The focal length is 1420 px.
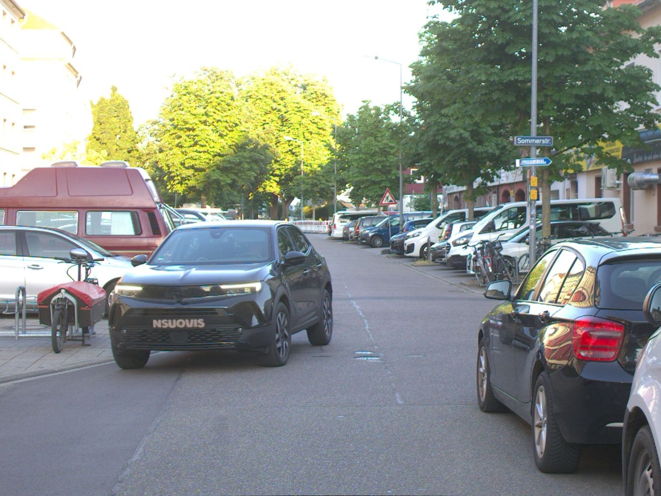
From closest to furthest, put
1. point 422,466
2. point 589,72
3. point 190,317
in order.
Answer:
1. point 422,466
2. point 190,317
3. point 589,72

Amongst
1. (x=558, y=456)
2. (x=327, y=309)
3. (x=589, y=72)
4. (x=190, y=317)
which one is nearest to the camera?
(x=558, y=456)

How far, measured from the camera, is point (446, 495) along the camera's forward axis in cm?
801

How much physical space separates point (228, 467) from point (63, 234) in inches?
549

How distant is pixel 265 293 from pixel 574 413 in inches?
259

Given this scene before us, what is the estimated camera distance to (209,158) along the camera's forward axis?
79238 millimetres

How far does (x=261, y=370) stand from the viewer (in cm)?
1451

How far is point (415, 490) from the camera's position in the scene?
821cm

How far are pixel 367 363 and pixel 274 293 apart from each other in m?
1.35

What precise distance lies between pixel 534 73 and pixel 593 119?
351 centimetres

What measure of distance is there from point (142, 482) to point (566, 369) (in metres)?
2.57

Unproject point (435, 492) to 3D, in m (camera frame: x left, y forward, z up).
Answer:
(-0.60, 8.09, -1.39)

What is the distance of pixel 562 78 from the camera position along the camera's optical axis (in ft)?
106

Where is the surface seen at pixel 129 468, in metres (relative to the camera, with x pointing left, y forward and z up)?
(1.27, 8.94, -1.38)

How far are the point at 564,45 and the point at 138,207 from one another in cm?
1234

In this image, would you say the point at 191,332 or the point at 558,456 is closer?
the point at 558,456

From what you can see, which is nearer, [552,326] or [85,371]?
[552,326]

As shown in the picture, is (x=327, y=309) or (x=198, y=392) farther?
(x=327, y=309)

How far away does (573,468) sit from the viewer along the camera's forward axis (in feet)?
27.4

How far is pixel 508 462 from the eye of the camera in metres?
9.14

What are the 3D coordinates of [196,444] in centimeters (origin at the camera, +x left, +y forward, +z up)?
(93, 977, -134)

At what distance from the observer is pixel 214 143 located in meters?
79.5

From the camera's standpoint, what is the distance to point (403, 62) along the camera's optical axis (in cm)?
6140
